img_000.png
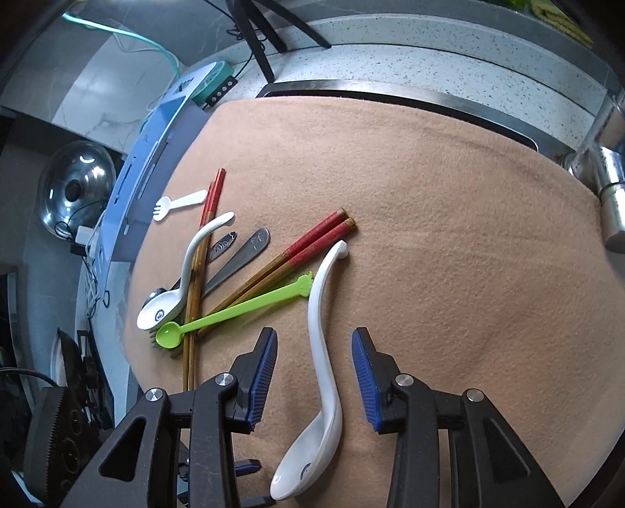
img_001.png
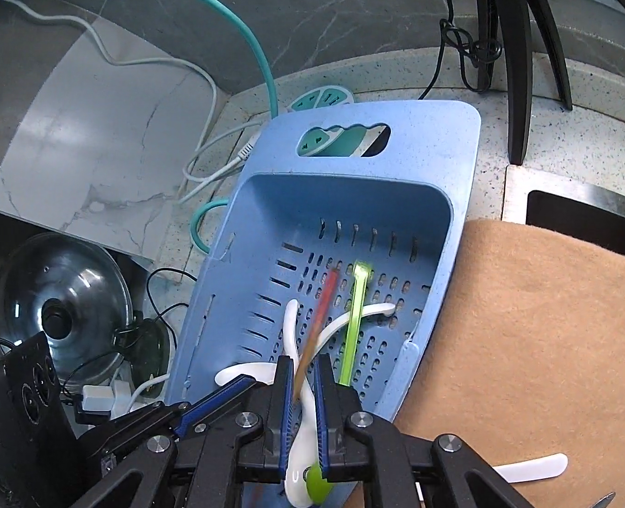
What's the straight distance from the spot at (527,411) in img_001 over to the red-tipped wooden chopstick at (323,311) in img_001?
Around 16.9 centimetres, point to point.
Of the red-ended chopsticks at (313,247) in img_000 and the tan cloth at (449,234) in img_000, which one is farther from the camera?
the red-ended chopsticks
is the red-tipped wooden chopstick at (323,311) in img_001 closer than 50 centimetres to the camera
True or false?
True.
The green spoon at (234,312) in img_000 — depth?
16.2 centimetres or so.
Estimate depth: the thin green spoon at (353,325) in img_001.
About 19.1 centimetres.
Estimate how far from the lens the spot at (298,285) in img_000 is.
The spot at (298,285) in img_000 sits about 14.9 centimetres away.
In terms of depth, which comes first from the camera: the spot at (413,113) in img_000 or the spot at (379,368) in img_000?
Should be the spot at (379,368) in img_000.
